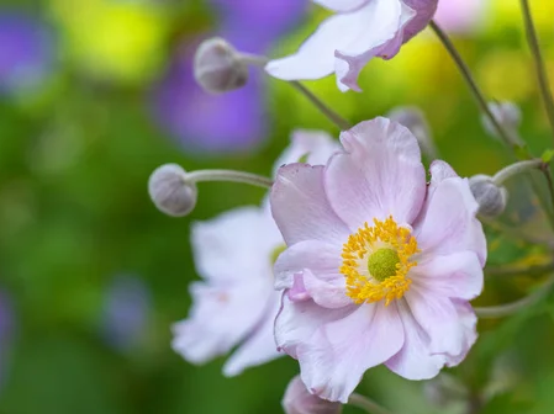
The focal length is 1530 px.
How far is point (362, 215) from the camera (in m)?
0.34
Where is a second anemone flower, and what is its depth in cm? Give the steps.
Position in the image: (376, 263)
Edges: (344, 401), (384, 120)
Size in pixels = √((384 - 344)² + (401 - 120)²) = 284 px
Real size ≈ 6.0 cm
Distance from the camera = focal length · real size / size in pixels = 1530 · 6.0 / 284 = 32.3 cm
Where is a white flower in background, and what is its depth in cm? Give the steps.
Position in the image: (239, 276)
Edges: (202, 362), (296, 131)
Size in pixels = √((296 - 202)² + (362 - 131)²) = 249 px
Real size ≈ 6.5 cm
Distance from the camera = focal length · real size / size in pixels = 1530 · 6.5 / 249 = 39.9 cm
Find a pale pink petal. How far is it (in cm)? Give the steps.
Position in the image: (376, 174)
Edges: (354, 229), (394, 122)
Size in pixels = √((394 - 354)² + (229 - 122)²) = 114 px
Real size ≈ 2.5 cm
Distance from the camera = focal length · real size / size in pixels = 1530 · 2.5 / 114 = 33.6 cm
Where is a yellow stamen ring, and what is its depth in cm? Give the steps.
Position in the image: (378, 261)
Edges: (359, 303), (392, 217)
Size in pixels = √((392 - 359)² + (303 - 217)²) = 92 px
Real size ≈ 2.0 cm
Distance from the camera = focal length · real size / size in pixels = 1530 · 2.0 / 92 = 33.3 cm
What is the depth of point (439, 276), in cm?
32.1
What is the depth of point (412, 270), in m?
0.34
